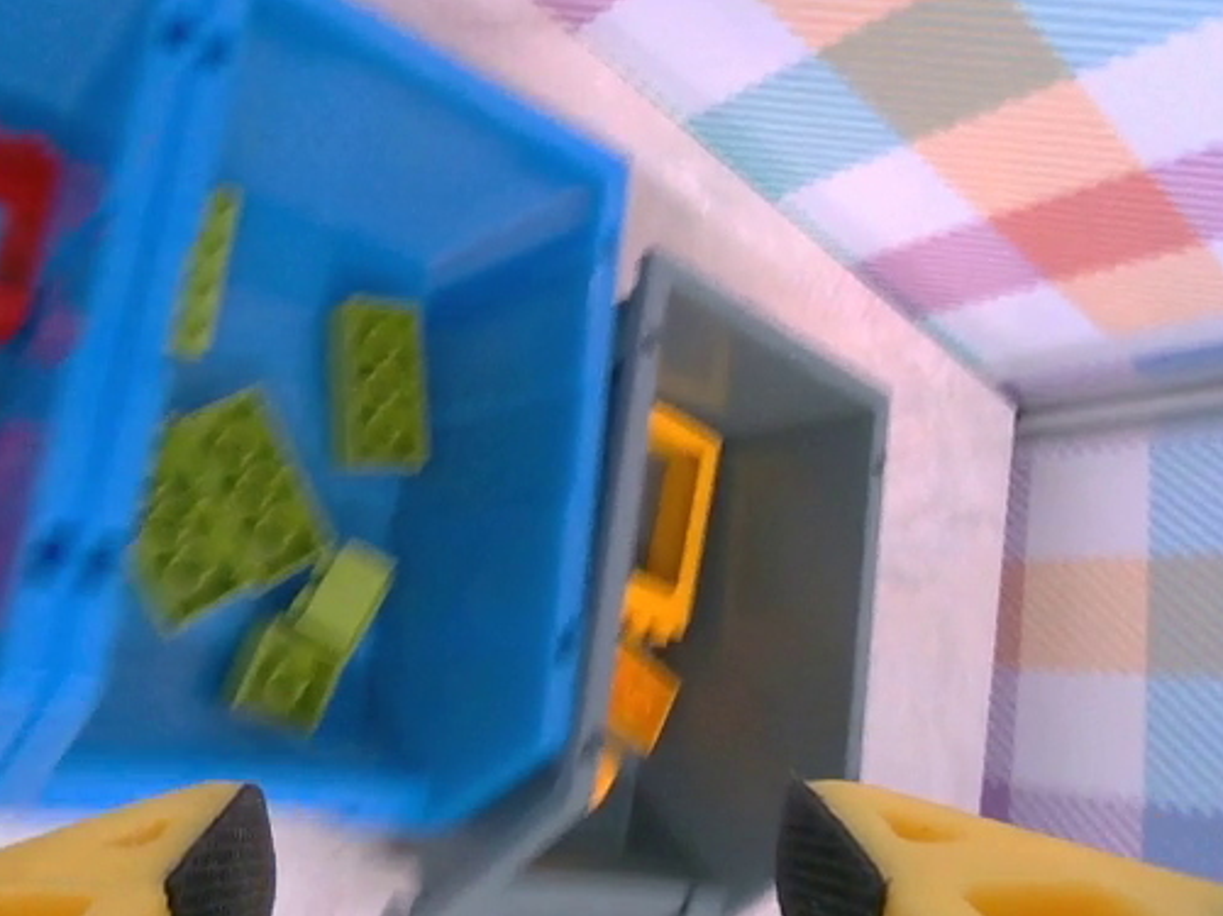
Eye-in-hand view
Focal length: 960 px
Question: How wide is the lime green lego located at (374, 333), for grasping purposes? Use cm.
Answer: Somewhere near 4 centimeters.

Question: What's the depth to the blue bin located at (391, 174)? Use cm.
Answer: I'd estimate 34 centimeters.

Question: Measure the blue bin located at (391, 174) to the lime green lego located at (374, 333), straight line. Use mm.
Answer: ~64 millimeters

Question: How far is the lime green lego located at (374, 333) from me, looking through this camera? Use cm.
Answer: 37 centimeters from the camera.

